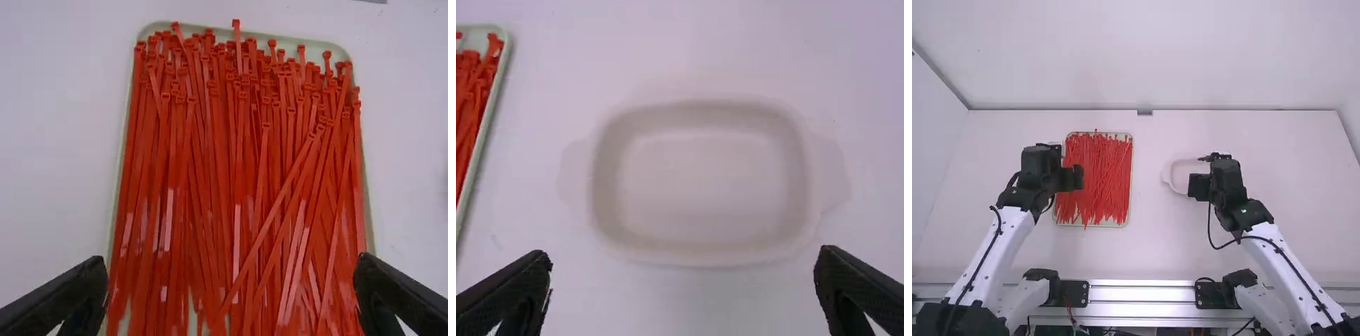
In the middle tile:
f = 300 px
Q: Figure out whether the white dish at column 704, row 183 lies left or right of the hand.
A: right
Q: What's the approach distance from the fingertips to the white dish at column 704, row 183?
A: about 17.0 cm
